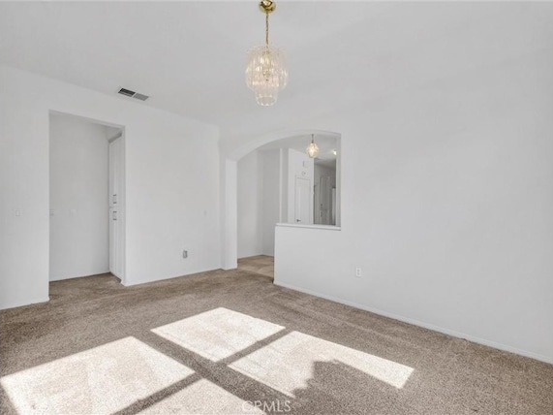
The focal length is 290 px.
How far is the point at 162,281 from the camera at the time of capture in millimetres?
4449

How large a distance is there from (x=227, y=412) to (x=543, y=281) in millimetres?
2614

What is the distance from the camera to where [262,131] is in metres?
4.62

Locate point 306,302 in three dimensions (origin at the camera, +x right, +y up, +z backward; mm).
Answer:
(372, -1195, -3631)

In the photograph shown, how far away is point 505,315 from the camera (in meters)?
2.55

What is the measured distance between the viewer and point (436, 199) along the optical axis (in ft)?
9.54

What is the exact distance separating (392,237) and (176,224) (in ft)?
11.1

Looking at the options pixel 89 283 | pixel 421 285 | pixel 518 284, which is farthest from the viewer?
pixel 89 283

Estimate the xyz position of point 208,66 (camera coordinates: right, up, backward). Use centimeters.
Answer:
(-76, 157, -315)

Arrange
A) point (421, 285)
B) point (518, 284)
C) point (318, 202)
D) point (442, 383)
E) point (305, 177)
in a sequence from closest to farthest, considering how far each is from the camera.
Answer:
1. point (442, 383)
2. point (518, 284)
3. point (421, 285)
4. point (305, 177)
5. point (318, 202)

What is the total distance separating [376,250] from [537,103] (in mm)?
1894

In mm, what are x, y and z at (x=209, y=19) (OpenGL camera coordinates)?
(-560, 1560, -2351)

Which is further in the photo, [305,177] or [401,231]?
[305,177]

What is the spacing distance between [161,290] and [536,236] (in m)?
4.17

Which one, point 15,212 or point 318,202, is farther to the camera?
point 318,202

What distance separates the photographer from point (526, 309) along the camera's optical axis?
2464 millimetres

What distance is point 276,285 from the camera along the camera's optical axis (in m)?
4.36

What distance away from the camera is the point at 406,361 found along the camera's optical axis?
89.6 inches

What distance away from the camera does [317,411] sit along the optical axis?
1688mm

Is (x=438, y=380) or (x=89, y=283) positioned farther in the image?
(x=89, y=283)

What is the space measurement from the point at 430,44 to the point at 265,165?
504 centimetres

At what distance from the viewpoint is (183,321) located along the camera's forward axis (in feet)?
9.57

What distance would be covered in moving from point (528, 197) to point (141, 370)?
332 centimetres
